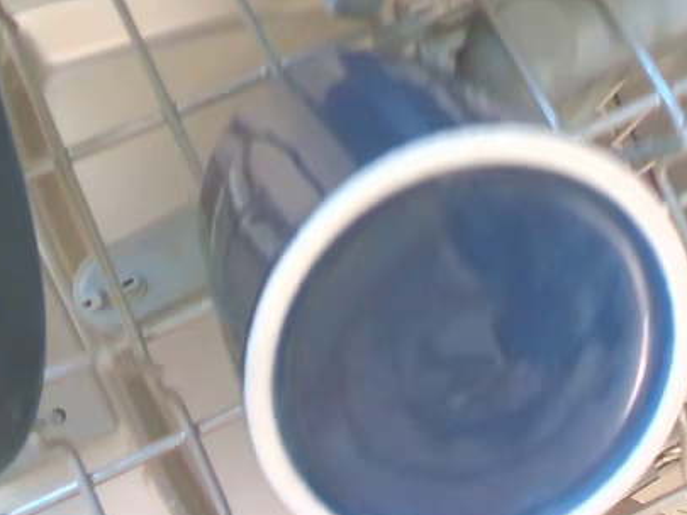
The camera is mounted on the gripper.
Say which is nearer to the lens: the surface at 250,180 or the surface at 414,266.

The surface at 414,266 is in front.

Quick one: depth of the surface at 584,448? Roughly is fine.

I'd say 19 centimetres.

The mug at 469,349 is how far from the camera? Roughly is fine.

That's 18 centimetres.

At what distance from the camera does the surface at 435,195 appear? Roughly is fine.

It's roughly 17 centimetres from the lens.

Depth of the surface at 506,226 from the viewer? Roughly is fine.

I'd say 17 centimetres.

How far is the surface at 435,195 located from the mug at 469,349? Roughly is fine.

Close to 3 centimetres.

